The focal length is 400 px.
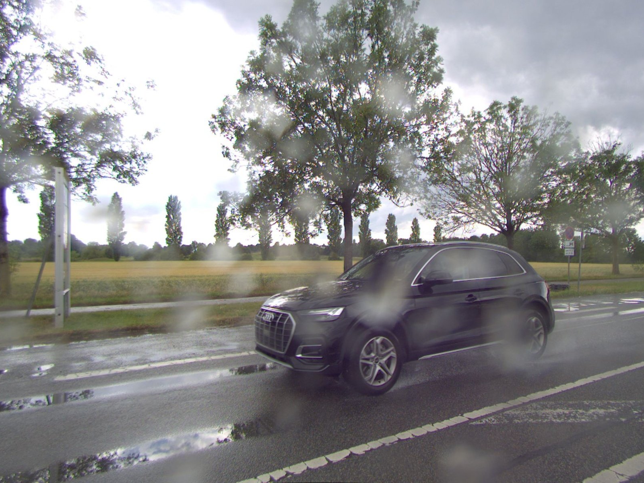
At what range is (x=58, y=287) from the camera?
8387mm

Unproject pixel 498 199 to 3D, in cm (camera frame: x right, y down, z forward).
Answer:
(1210, -279, 2725)

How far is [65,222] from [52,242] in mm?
1934

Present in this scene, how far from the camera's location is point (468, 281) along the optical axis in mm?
5077

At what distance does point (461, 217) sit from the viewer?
27248 millimetres

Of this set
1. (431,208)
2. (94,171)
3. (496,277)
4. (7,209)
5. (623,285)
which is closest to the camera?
(496,277)

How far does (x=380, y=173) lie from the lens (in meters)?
16.2

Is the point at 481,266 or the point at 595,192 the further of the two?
the point at 595,192

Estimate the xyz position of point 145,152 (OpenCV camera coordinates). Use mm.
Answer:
(-7018, -3398, 15855)

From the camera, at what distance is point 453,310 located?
4.74 metres

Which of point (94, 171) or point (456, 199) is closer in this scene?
point (94, 171)

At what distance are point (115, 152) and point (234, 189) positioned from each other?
561 centimetres

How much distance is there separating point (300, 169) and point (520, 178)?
44.1 feet

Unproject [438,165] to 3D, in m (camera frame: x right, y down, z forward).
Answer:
(7.57, -4.74, 25.65)

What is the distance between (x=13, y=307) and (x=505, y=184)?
24197 millimetres

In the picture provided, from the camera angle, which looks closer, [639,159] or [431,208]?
[431,208]

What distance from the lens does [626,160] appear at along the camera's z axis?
35.5 metres

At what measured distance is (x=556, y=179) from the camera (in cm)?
2639

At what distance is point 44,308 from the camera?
11.4 m

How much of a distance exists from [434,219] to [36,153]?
21.3 metres

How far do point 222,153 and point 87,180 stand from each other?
6.03m

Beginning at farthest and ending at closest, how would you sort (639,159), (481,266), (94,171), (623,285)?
(639,159), (623,285), (94,171), (481,266)

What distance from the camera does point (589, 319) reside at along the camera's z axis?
6.58 meters
